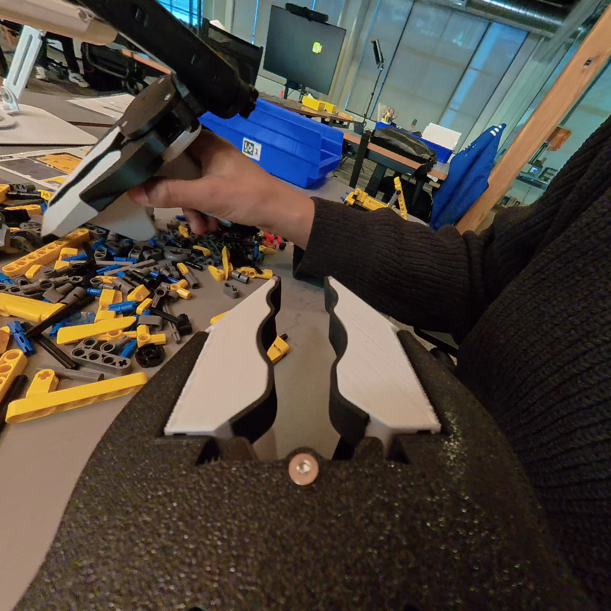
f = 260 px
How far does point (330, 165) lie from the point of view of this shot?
0.589m
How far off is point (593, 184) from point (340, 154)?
0.574m
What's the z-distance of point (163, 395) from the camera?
0.071m
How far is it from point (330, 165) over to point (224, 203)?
0.465m
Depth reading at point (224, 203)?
0.210m
